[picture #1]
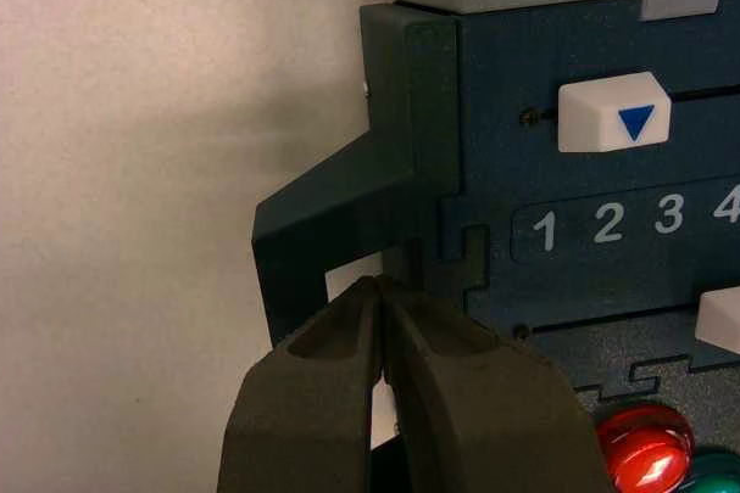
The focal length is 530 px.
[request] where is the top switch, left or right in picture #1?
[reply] Right
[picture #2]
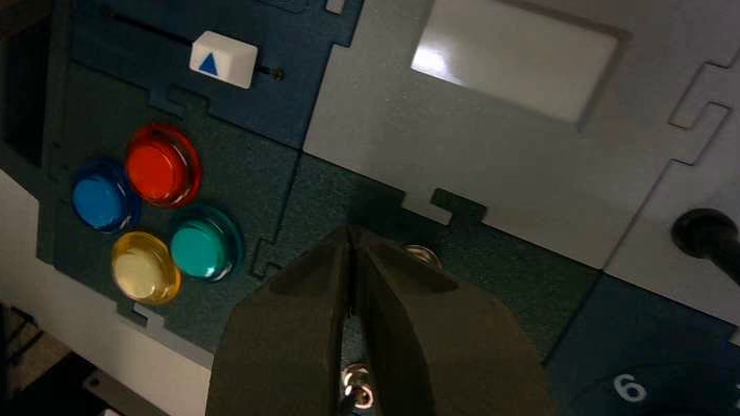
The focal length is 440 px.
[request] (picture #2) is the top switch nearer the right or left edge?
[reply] Left
